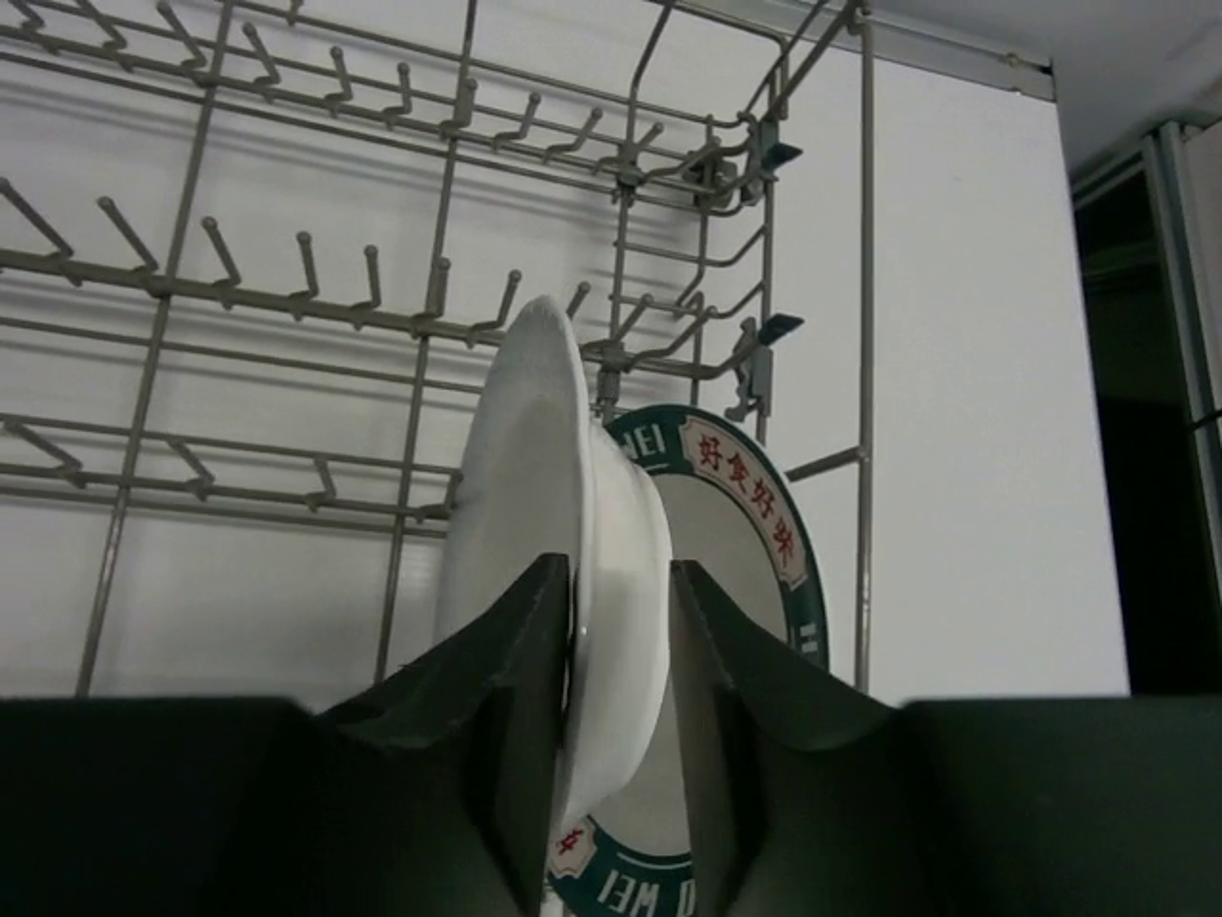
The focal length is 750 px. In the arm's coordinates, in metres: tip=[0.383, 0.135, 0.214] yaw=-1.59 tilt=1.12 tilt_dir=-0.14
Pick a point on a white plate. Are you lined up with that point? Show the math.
White plate: at (613, 530)
Where the gripper would land if lowered vertically: (609, 577)
Gap right in the image ≈ 0.002 m
Gap up in the image ≈ 0.010 m
Image right, in the arm's axes = (cos(yaw), sin(yaw)) = (cos(-1.59), sin(-1.59)) = (-0.019, -1.000)
Image up, in the arm's axes = (-sin(yaw), cos(yaw)) = (1.000, -0.019)
Move = gap right × image right + gap up × image up = 0.002 × (-0.019, -1.000) + 0.010 × (1.000, -0.019) = (0.010, -0.002) m
Target = tip + move = (0.383, 0.135) + (0.010, -0.002) = (0.393, 0.133) m
Length of the move = √(0.010² + (-0.002)²) = 0.010 m
Lined up (within 0.02 m)? 0.010 < 0.02, so yes
